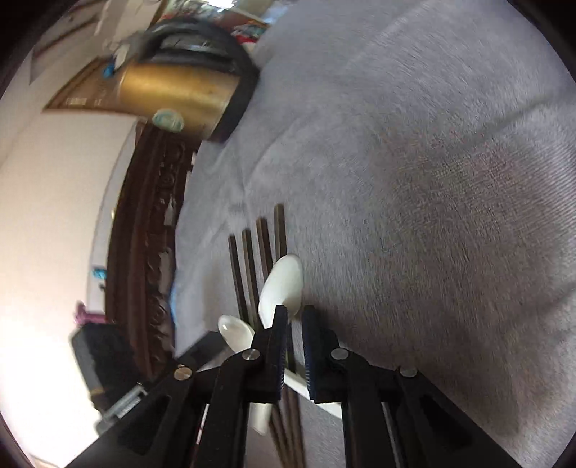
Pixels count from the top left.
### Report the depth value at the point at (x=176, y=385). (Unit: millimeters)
Roughly 59 millimeters from the viewpoint.

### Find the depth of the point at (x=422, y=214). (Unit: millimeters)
Around 77 millimeters.

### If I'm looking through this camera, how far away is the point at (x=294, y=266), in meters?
Looks like 0.136 meters.

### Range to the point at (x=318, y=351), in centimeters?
It's 8.2 centimeters away.

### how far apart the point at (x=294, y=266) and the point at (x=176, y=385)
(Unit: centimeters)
Just about 9.6 centimeters.

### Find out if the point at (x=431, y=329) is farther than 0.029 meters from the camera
Yes.

